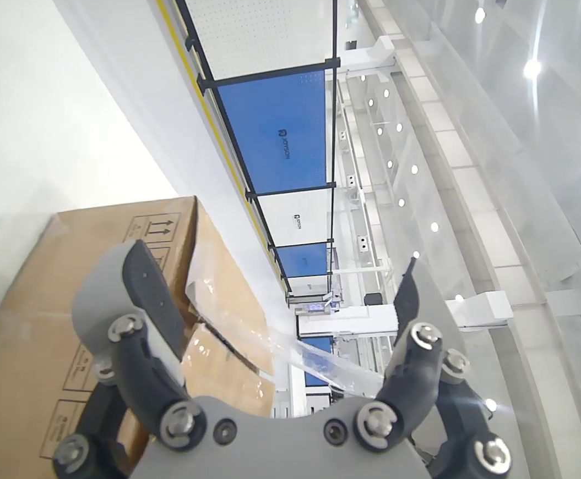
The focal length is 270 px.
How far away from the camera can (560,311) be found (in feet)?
17.885

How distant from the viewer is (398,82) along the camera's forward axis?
31.397ft

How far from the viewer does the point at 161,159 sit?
155.1 cm

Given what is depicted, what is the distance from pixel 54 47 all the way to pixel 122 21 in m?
1.456

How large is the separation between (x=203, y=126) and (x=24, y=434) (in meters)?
2.385

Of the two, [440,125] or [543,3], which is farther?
[440,125]

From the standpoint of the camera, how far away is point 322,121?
256.1cm

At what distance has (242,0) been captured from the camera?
1.733 meters

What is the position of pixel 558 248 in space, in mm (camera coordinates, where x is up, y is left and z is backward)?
(-189, -5903, -5581)

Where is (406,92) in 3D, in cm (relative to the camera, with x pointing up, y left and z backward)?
(526.1, -414.0, -947.4)

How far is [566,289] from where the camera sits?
546.7cm

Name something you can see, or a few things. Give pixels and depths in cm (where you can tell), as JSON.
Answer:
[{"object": "lifted tape", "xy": [308, 350]}, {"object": "box", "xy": [33, 340], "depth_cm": 17.5}]

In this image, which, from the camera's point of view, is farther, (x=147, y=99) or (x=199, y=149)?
(x=199, y=149)

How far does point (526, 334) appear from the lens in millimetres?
5680

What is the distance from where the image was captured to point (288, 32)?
1918mm

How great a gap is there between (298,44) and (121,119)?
2098 mm

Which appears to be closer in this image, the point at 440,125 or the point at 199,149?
the point at 199,149

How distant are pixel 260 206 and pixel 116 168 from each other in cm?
321.2
